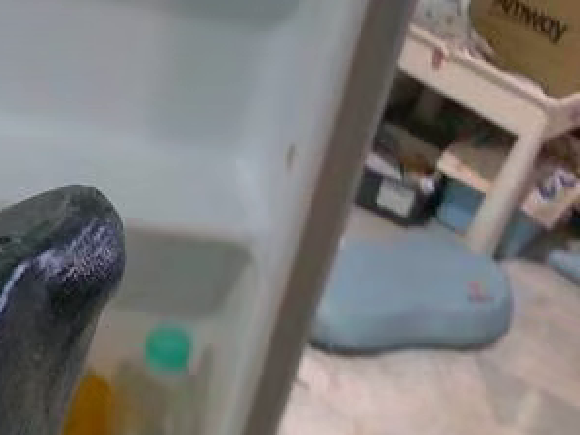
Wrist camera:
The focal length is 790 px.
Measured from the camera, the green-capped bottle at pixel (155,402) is 556 millimetres away.
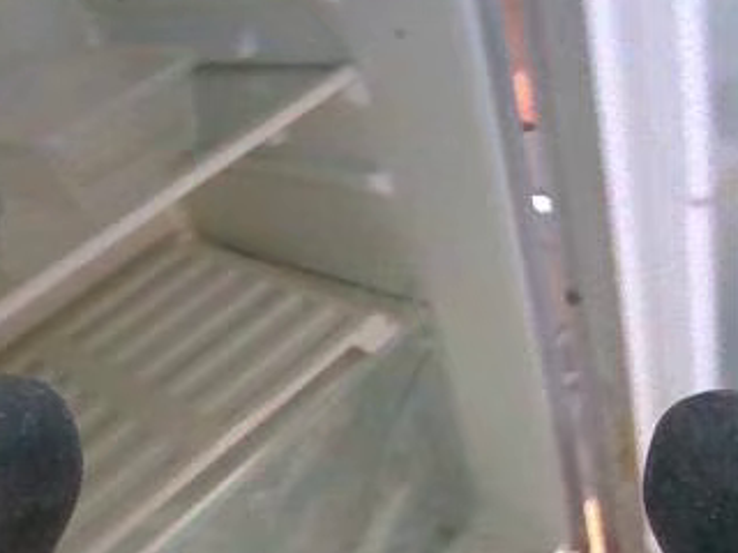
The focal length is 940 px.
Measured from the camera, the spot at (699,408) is 94 millimetres away.
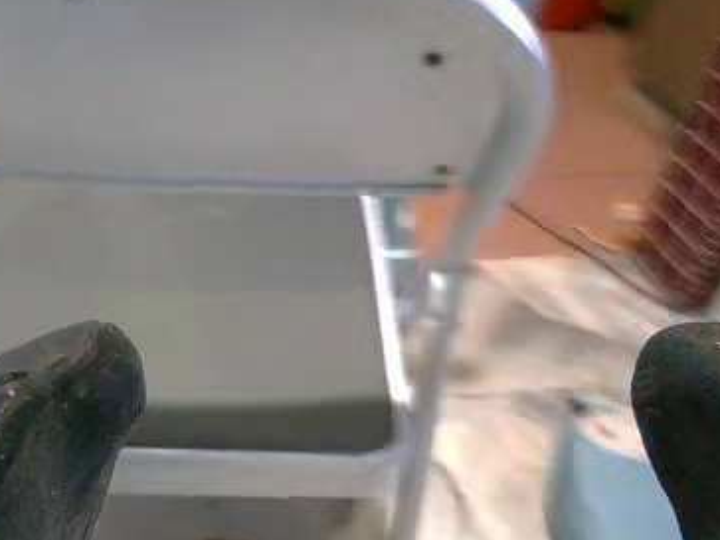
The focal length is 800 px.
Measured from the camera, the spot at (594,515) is 920 millimetres away.
